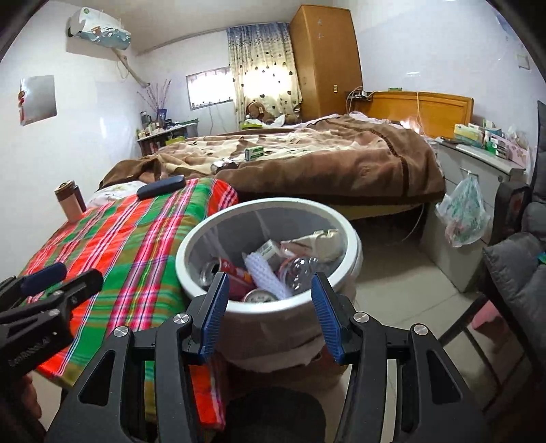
Input: So which is further, the point at (157,239) or the point at (269,148)?
Output: the point at (269,148)
Input: Which is the closer of the two, the point at (439,249) or the point at (156,216)?
Output: the point at (156,216)
Input: What depth does the camera see the point at (316,97) at?
Output: around 71.8 inches
Input: The point at (210,373) is it farther from camera than the point at (195,332)?
Output: yes
